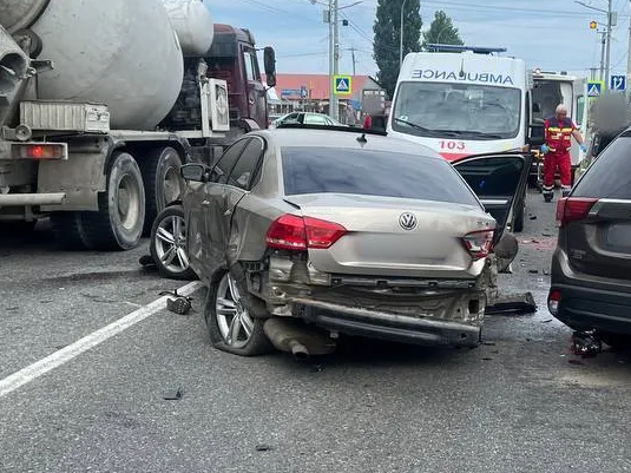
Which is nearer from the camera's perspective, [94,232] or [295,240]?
[295,240]

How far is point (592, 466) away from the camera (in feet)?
18.2

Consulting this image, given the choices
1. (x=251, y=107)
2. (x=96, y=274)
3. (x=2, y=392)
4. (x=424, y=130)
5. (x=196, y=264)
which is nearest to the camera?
(x=2, y=392)

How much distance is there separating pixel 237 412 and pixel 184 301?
3035 mm

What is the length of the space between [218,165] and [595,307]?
3480 millimetres

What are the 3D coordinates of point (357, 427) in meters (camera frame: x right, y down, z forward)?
(0.24, 1.06, 6.24)

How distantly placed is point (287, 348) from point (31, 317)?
9.42 feet

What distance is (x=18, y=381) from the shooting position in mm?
7226

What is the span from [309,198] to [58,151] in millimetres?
5511

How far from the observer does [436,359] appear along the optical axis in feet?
26.2

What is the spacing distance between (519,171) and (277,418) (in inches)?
327

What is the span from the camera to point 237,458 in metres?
5.69

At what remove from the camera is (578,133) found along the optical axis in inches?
932

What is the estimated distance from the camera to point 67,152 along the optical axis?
40.5ft

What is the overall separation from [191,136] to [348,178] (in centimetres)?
858

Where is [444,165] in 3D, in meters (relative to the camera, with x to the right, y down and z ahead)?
(0.95, -0.53, 8.33)

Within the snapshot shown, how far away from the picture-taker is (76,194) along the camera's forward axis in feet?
40.7

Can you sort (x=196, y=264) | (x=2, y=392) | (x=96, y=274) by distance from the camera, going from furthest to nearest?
(x=96, y=274) > (x=196, y=264) > (x=2, y=392)

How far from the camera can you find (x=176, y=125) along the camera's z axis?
54.3 feet

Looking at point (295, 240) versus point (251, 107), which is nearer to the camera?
point (295, 240)

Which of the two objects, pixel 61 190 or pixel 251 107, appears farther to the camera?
pixel 251 107

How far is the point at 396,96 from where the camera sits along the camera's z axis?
17.3 m

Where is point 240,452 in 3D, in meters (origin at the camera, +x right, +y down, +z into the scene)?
(-0.37, 1.09, 5.78)
